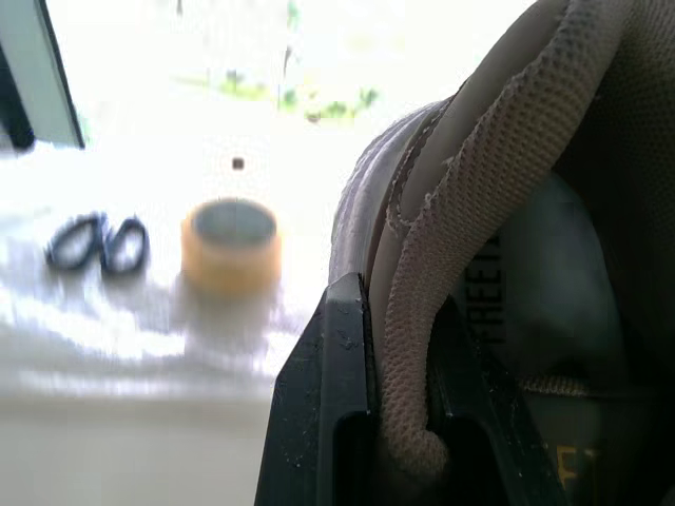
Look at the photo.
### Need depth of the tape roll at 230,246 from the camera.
14.7 in or so.

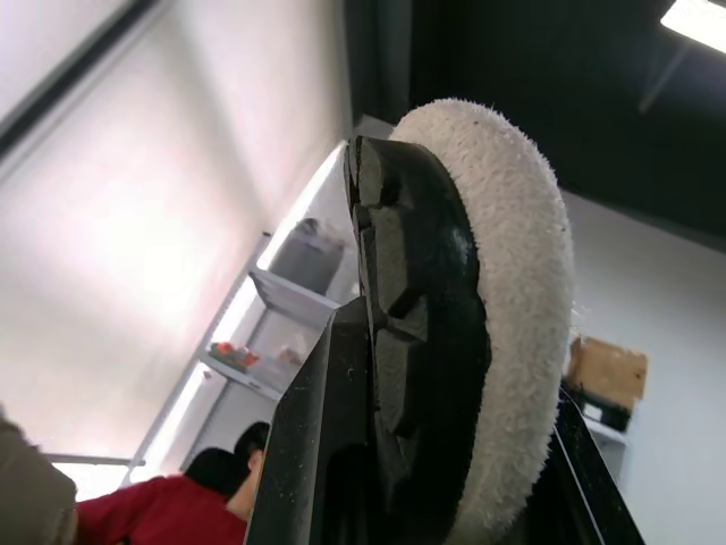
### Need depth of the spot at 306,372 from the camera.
2.9 in or so.

